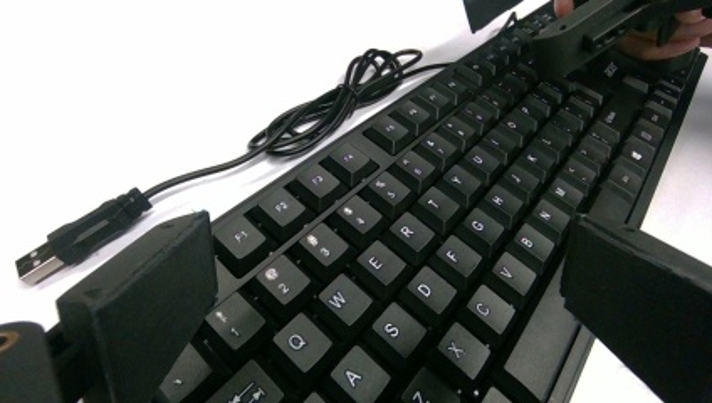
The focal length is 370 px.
What's the distance to the keyboard seen at x=420, y=227 from the camera position? Measure in millimetres.
141 millimeters
Please report the distance between the lens and pixel x=560, y=309. Measure in millimetres.
131 millimeters
At what distance from the camera does pixel x=427, y=340 appear? Measure in millimetres.
118 millimeters
Straight-line distance, the keyboard seen at x=420, y=227 to pixel x=26, y=338? Measure in millimetres.
115 millimeters
Estimate the camera's range to pixel x=684, y=27. Measure in millimetres.
206 millimeters
Pixel x=123, y=37 and pixel x=26, y=338: which is further from the camera?
Pixel x=123, y=37
Pixel x=276, y=47 and pixel x=427, y=340: distance? Measure in millimetres.
208 millimeters
